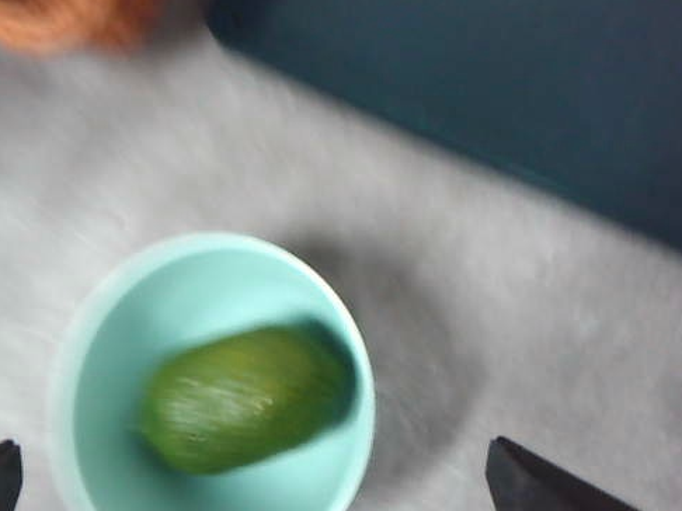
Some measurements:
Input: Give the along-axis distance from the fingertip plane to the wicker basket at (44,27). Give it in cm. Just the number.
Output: 20.3
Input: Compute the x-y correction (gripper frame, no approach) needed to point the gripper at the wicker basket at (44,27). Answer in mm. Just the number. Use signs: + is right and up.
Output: (-93, 86)
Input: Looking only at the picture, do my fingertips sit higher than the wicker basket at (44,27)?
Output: no
